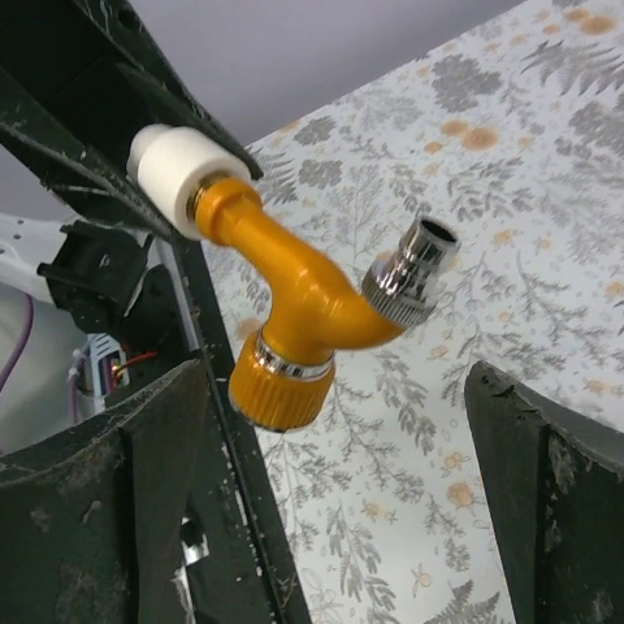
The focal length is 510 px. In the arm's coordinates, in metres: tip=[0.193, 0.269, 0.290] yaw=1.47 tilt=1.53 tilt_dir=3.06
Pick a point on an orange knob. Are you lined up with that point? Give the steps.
Orange knob: pixel (282, 395)
Going straight down, the gripper lands at: (450, 558)
Gap right in the picture ~ -0.027 m
Gap up in the picture ~ 0.010 m
Picture right, in the arm's axes = (cos(yaw), sin(yaw)) = (cos(1.47), sin(1.47)) = (0.101, 0.995)
Picture up, in the arm's axes = (-sin(yaw), cos(yaw)) = (-0.995, 0.101)
Move = gap right * picture right + gap up * picture up = -0.027 * (0.101, 0.995) + 0.010 * (-0.995, 0.101) = (-0.013, -0.026) m
New position = tip + move = (0.193, 0.269) + (-0.013, -0.026) = (0.180, 0.243) m
Length of the move = sqrt((-0.013)**2 + (-0.026)**2) = 0.029 m
Lined up (within 0.02 m)? 0.029 >= 0.02, so no
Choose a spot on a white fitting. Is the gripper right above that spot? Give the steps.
White fitting: pixel (169, 161)
Going straight down, the gripper lands at: (450, 558)
Gap right in the picture ~ -0.058 m
Gap up in the picture ~ 0.090 m
Picture right, in the arm's axes = (cos(yaw), sin(yaw)) = (cos(1.47), sin(1.47)) = (0.101, 0.995)
Picture up, in the arm's axes = (-sin(yaw), cos(yaw)) = (-0.995, 0.101)
Move = gap right * picture right + gap up * picture up = -0.058 * (0.101, 0.995) + 0.090 * (-0.995, 0.101) = (-0.095, -0.049) m
New position = tip + move = (0.193, 0.269) + (-0.095, -0.049) = (0.098, 0.220) m
Length of the move = sqrt((-0.095)**2 + (-0.049)**2) = 0.107 m
Lined up (within 0.02 m)? 0.107 >= 0.02, so no
